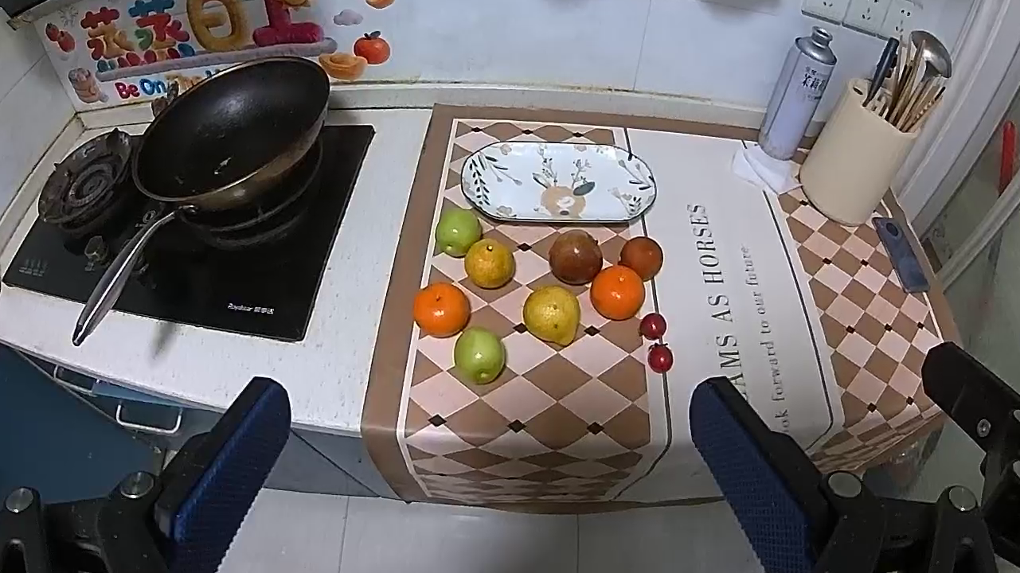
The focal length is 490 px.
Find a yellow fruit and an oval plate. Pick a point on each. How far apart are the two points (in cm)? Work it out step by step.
Yellow fruit: pixel (552, 313), depth ≈ 51.7 cm
Oval plate: pixel (584, 183), depth ≈ 70.5 cm
Gap across the image ≈ 17.5 cm
Depth gap = 70.5 − 51.7 = 18.8 cm
Straight-line distance = √(gap across the image² + depth gap²) = √(17.5² + 18.8²) = 25.7 cm
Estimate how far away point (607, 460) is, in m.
0.50
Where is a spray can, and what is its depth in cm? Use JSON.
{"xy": [809, 64], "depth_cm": 61.5}
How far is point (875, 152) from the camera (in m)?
0.55
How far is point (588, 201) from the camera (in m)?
0.68
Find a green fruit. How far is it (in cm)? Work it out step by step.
Position in the image: (477, 352)
Opposite edges: (455, 344), (502, 367)
Apparent span = √((502 − 455)² + (367 − 344)²) = 52 px
Actual span ≈ 5.5 cm
Distance from the camera = focal length × actual span ÷ apparent span = 490 × 5.5 ÷ 52 = 51.8 cm
